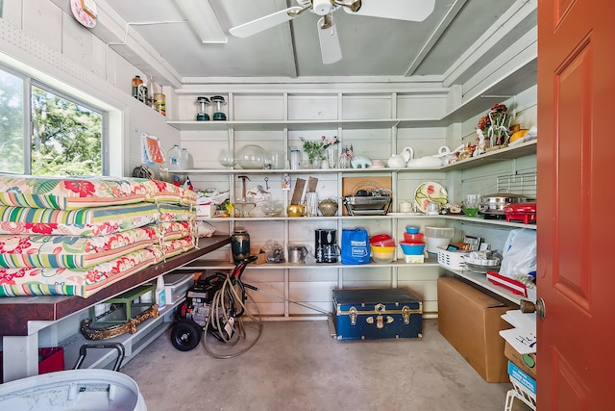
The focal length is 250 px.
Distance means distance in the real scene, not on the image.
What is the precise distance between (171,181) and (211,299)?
1304 mm

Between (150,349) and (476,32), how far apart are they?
12.6ft

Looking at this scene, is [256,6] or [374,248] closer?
[256,6]

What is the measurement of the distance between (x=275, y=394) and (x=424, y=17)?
249 cm

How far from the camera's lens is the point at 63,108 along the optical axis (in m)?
1.71

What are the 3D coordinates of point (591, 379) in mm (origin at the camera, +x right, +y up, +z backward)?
(631, -387, -553)

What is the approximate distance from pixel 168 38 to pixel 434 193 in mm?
2976

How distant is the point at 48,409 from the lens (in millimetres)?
877

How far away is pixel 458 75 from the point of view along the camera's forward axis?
2.47 metres

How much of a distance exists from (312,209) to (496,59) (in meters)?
2.15

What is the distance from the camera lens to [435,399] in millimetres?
1646

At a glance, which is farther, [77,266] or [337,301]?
[337,301]

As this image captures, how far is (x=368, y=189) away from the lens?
9.28ft

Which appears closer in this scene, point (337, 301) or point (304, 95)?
point (337, 301)

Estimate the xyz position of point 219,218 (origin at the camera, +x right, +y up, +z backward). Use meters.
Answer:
(-0.91, -0.13, -2.57)

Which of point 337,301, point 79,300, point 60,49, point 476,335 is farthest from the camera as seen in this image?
point 337,301

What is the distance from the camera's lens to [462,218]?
219 centimetres

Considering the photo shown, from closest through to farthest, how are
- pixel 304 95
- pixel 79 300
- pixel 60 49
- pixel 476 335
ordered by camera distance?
pixel 79 300
pixel 60 49
pixel 476 335
pixel 304 95

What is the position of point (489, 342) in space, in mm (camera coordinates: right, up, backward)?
(1330, -997, -1817)

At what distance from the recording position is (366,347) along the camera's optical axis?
2.23m

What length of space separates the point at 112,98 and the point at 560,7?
257cm

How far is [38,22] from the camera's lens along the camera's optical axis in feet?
4.71

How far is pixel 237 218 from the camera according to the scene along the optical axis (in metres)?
2.60
